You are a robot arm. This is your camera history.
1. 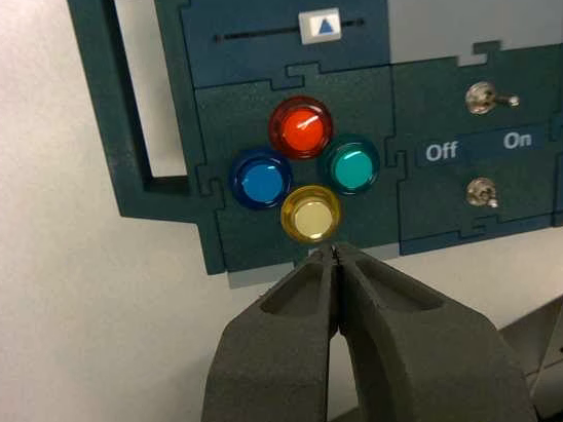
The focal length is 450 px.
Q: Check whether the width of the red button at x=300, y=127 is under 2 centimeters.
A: No.
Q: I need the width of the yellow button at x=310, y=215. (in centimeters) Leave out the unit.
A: 3.2
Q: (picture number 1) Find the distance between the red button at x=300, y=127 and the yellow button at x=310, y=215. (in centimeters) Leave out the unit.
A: 4.6
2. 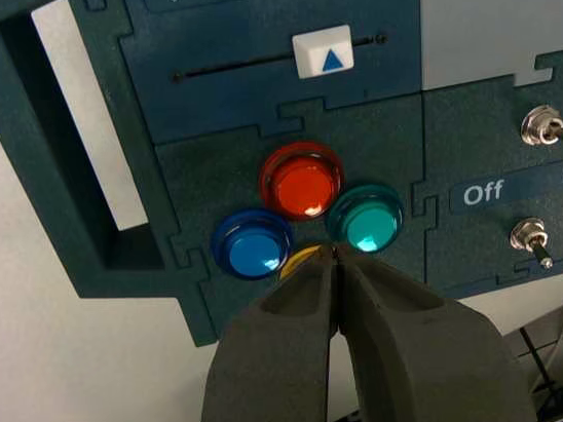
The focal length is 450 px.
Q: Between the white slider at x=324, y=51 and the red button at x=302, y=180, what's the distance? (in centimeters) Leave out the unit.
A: 4.7
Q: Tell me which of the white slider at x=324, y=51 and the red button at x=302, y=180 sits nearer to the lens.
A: white slider
